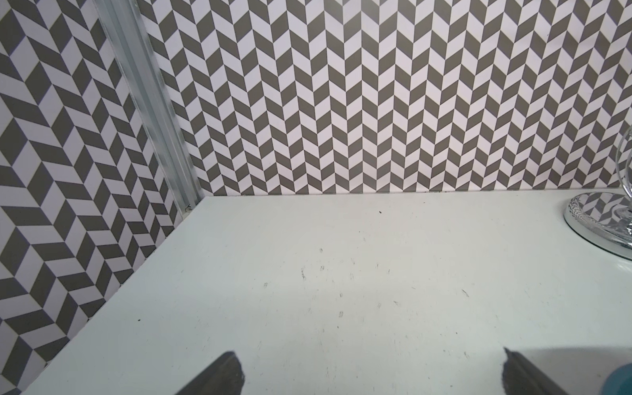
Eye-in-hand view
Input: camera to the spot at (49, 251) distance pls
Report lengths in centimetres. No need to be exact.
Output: The depth is 31 cm.
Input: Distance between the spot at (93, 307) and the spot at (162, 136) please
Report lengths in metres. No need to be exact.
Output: Approximately 0.23 m.
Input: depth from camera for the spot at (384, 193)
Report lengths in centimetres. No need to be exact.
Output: Estimated at 47 cm.
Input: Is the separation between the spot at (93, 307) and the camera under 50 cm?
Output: Yes.
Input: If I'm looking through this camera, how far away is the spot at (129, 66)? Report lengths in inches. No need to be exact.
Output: The depth is 16 in.
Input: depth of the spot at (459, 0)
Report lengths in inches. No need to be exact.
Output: It's 14 in away.
